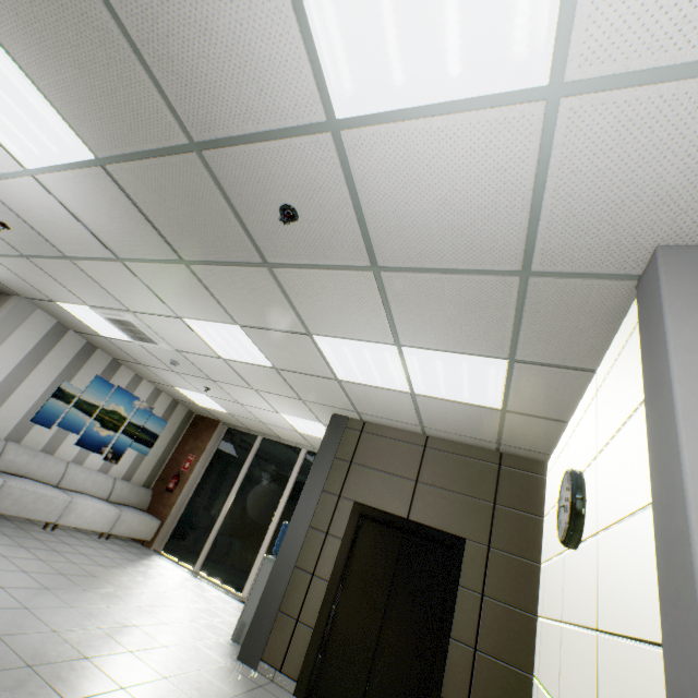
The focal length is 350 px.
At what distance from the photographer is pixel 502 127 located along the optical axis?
1.56 meters

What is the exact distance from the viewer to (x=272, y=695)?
369cm

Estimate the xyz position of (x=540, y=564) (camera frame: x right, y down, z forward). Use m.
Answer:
(2.16, 2.43, 3.95)

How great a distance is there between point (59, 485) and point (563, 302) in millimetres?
9032

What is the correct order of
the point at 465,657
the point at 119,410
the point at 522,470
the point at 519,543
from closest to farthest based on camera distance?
the point at 465,657
the point at 519,543
the point at 522,470
the point at 119,410

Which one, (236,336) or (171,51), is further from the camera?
(236,336)

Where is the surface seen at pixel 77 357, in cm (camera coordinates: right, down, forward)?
(-558, 17, 718)

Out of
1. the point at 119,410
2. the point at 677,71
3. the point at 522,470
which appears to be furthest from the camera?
the point at 119,410

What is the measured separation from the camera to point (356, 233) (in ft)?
7.78

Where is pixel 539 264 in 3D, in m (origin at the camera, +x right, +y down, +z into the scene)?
(1.14, -0.51, 2.09)

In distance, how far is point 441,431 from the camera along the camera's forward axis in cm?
484

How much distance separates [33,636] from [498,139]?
5.08m

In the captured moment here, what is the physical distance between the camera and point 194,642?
4184 mm

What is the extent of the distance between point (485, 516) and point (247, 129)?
4692 millimetres

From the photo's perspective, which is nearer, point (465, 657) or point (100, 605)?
point (465, 657)

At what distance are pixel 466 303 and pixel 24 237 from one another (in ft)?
16.7

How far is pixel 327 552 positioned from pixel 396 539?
927 millimetres

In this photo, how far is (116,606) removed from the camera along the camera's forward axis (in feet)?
14.1

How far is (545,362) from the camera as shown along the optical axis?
2.83 metres

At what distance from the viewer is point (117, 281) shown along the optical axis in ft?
14.2

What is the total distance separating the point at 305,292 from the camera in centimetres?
315

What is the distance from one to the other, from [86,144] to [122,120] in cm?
56

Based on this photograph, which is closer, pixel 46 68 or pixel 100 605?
pixel 46 68
